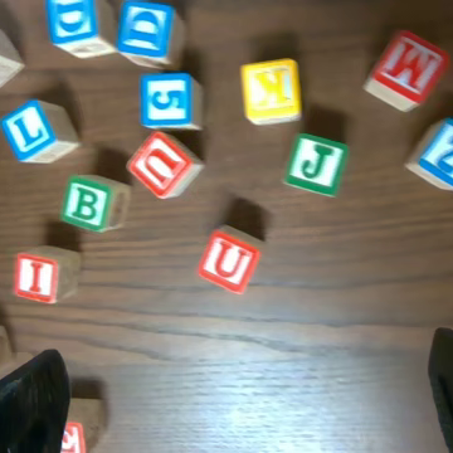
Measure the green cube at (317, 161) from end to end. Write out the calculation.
Physical size ≈ 3.0 cm
Edge pixels: (309, 190), (324, 138)
Size in pixels = sqrt((324 - 309)^2 + (190 - 138)^2) = 54 px
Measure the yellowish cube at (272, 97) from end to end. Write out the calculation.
Physical size ≈ 3.3 cm
Edge pixels: (268, 62), (275, 122)
Size in pixels = sqrt((275 - 268)^2 + (122 - 62)^2) = 60 px
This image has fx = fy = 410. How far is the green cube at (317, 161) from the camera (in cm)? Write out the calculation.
Depth = focal length * physical size / size in pixels = 410 * 3.0 / 54 = 22.8 cm
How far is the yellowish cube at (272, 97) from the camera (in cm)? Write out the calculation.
Depth = focal length * physical size / size in pixels = 410 * 3.3 / 60 = 22.6 cm
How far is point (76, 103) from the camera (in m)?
0.28
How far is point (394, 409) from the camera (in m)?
0.27
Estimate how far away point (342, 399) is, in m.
0.28
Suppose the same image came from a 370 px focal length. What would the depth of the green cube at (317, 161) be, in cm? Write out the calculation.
Depth = focal length * physical size / size in pixels = 370 * 3.0 / 54 = 20.6 cm
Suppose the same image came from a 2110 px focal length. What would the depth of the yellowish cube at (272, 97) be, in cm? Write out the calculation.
Depth = focal length * physical size / size in pixels = 2110 * 3.3 / 60 = 116.0 cm
